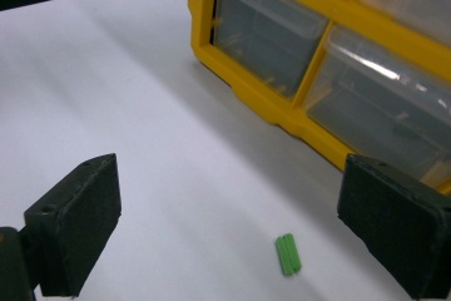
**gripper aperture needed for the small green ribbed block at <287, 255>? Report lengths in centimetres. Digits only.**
1.4

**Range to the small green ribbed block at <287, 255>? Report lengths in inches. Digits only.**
7.4

